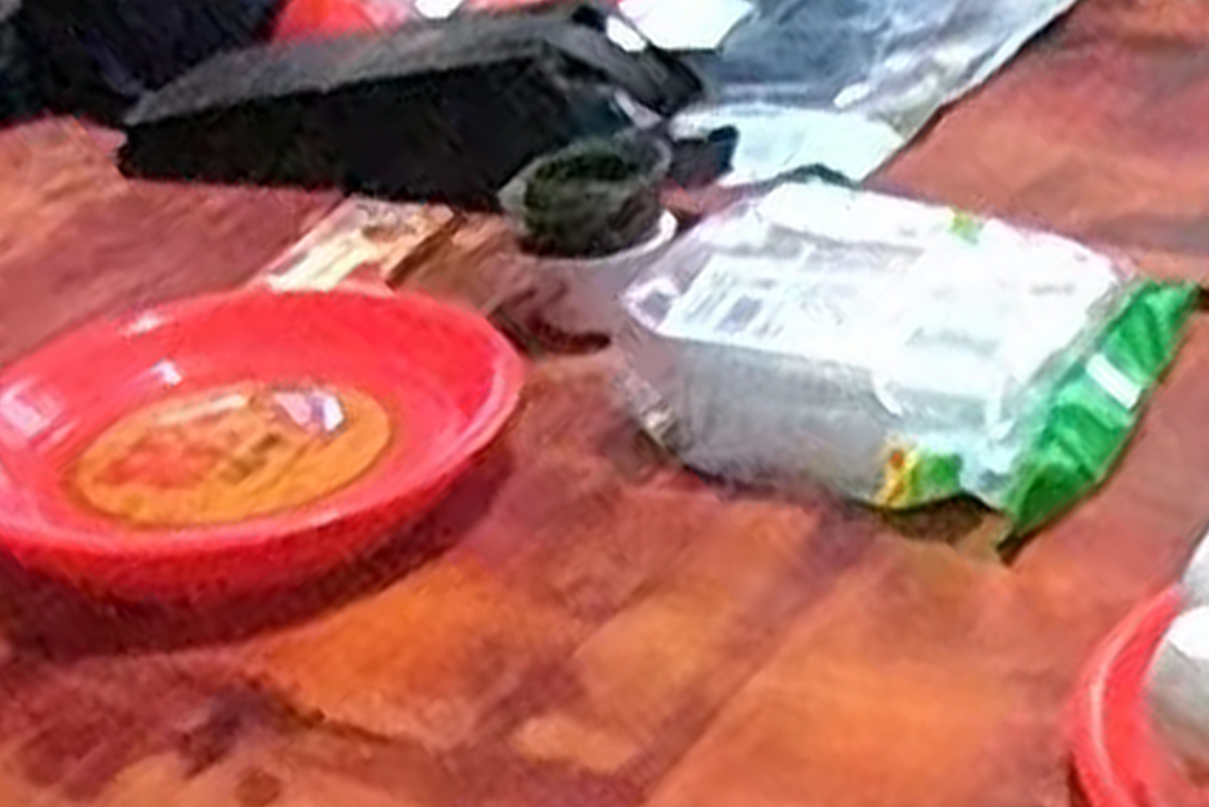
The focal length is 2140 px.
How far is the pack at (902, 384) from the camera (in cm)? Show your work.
Edge pixels: (624, 294), (1141, 413)
True size ≈ 24.4 cm
Size in pixels = sqrt((1141 - 624)^2 + (413 - 294)^2) = 531 px
Distance from the camera = focal length * true size / size in pixels = 2140 * 24.4 / 531 = 98.3 cm
